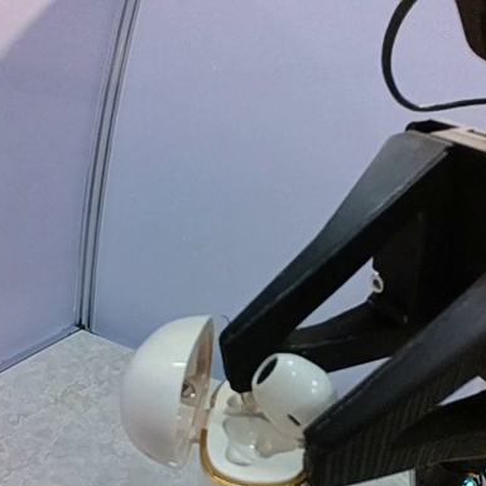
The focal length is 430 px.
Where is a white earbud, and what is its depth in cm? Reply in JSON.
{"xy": [292, 390], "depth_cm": 8.4}
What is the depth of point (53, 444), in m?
0.538
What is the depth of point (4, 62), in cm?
51.9
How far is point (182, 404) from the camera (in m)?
0.084
